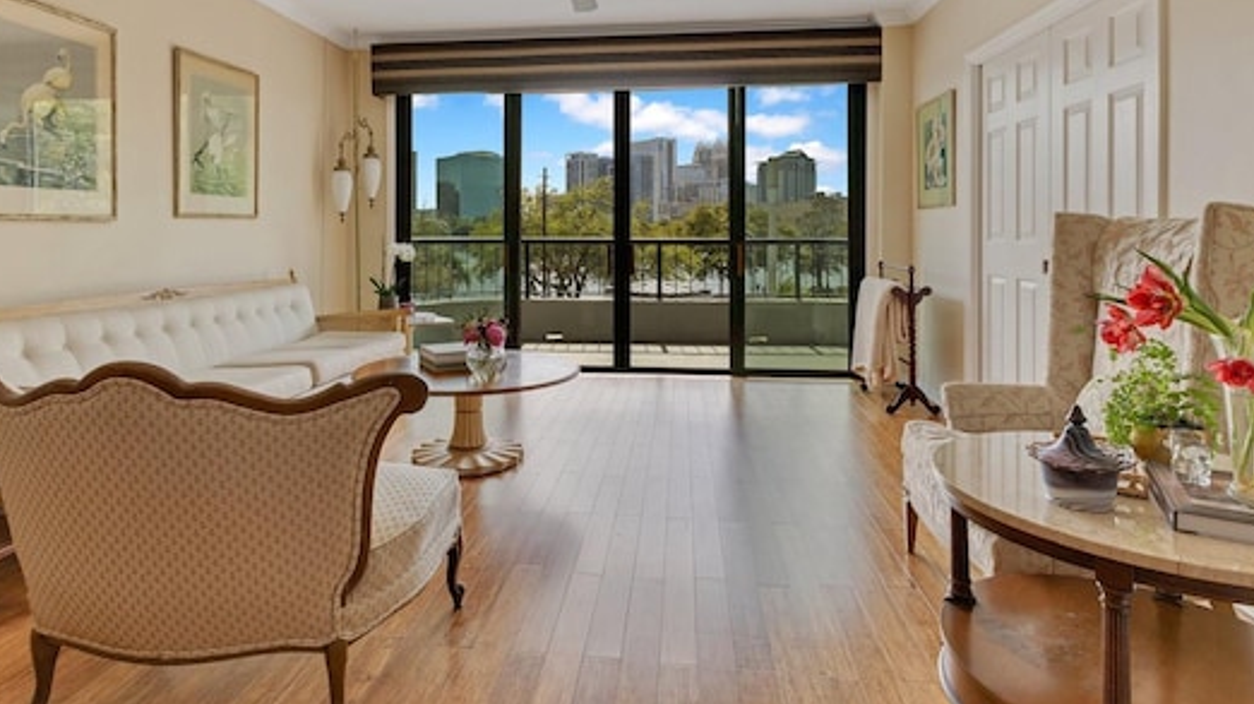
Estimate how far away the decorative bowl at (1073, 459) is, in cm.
144.0
